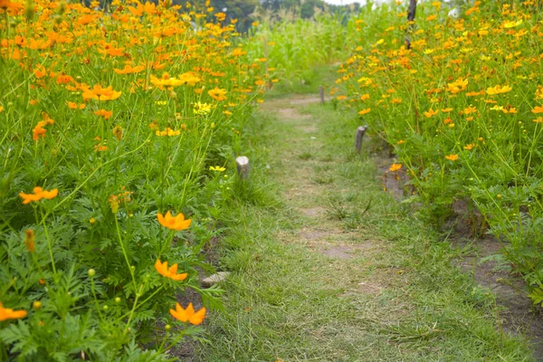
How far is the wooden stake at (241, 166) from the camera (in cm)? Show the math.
Opposite edges: (241, 155), (245, 179)
True span: about 17.4 cm
Span in the image = sqrt((245 - 241)^2 + (179 - 155)^2) = 24 px
Focal length: about 510 px
Depth = focal length * true span / span in the image = 510 * 17.4 / 24 = 369.8 cm
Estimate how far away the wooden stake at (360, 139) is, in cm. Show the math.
Opposite edges: (364, 125), (357, 153)
True span: about 27.3 cm
Span in the image = sqrt((364 - 357)^2 + (153 - 125)^2) = 29 px
Depth = focal length * true span / span in the image = 510 * 27.3 / 29 = 480.1 cm
